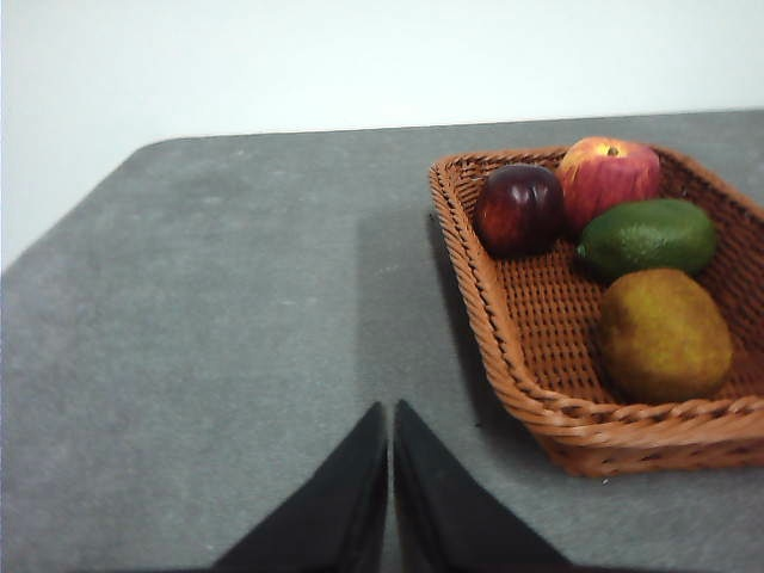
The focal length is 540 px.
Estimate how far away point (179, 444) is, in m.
0.27
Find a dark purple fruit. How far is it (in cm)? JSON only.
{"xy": [519, 209], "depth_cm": 36.0}
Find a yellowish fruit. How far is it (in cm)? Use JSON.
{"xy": [664, 334], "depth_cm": 24.9}
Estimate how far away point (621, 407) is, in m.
0.20
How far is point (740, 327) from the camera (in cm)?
31.4
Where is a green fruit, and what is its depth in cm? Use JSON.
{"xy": [648, 235], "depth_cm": 32.6}
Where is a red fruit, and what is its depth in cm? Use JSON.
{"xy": [609, 173], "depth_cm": 36.3}
